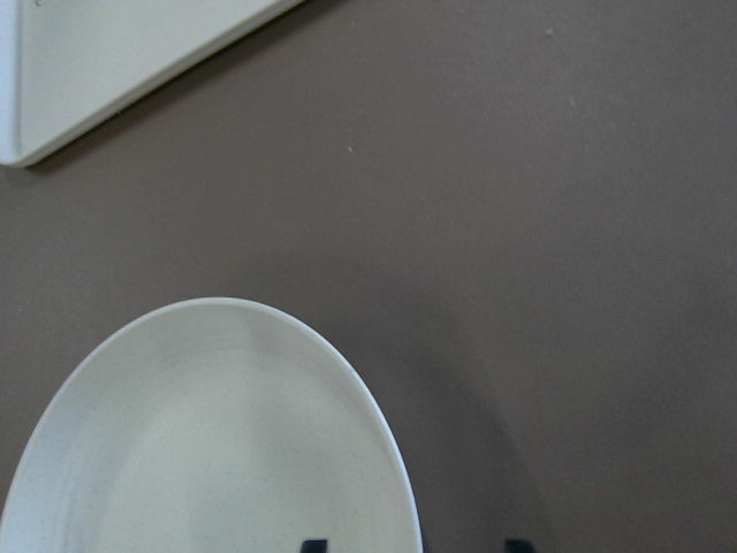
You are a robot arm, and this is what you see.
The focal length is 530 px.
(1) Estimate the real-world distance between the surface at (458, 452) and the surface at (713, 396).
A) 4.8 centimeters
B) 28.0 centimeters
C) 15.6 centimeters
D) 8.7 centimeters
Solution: D) 8.7 centimeters
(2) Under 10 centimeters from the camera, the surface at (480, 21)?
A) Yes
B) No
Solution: B) No
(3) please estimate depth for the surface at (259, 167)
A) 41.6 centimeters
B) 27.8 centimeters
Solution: B) 27.8 centimeters
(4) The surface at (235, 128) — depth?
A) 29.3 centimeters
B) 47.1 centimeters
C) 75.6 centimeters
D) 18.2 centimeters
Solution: A) 29.3 centimeters
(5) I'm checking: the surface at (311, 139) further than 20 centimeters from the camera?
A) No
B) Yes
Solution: B) Yes
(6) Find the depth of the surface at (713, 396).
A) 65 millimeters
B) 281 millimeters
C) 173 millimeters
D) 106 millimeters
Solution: C) 173 millimeters
